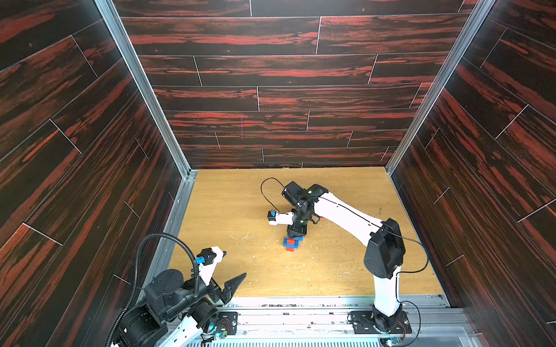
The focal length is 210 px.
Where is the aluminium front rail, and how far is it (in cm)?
(263, 321), 76.6 cm
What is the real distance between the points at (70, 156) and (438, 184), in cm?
125.9
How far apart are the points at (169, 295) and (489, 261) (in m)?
0.918
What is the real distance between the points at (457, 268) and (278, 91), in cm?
97.3
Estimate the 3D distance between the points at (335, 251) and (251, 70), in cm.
81.8
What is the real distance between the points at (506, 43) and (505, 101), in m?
0.168
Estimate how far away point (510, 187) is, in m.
0.606
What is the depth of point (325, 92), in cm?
88.8
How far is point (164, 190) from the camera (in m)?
1.039
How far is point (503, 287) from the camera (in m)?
0.629
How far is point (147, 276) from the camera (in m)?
0.903
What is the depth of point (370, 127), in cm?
104.1
